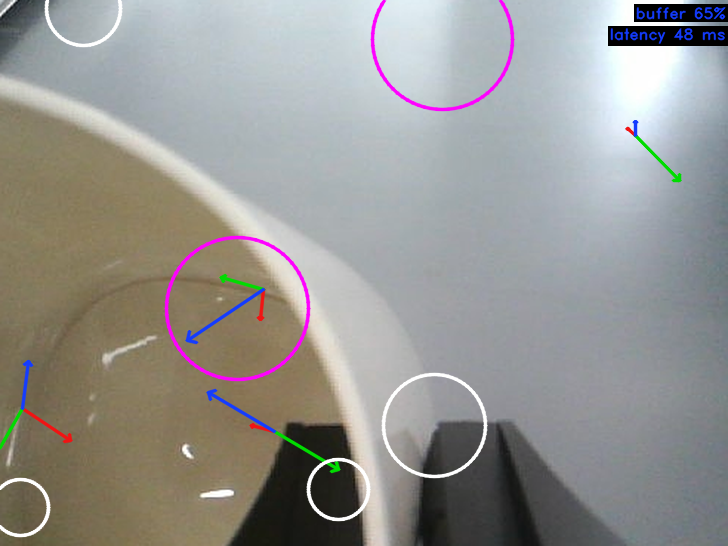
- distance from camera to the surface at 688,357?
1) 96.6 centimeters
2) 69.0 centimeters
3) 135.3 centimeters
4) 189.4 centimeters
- 3
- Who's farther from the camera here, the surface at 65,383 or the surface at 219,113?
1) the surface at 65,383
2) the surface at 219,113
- 2
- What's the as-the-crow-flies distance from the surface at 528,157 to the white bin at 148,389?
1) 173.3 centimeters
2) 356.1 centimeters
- 1
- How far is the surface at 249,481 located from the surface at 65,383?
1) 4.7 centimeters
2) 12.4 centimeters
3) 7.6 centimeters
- 1
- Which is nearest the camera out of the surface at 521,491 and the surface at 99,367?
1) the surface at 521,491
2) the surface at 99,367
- 1
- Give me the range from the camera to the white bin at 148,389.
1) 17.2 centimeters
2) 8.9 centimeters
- 1
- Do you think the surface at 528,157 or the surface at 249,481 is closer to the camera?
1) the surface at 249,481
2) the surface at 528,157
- 1
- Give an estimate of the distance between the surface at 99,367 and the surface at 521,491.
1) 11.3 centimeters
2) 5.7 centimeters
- 1
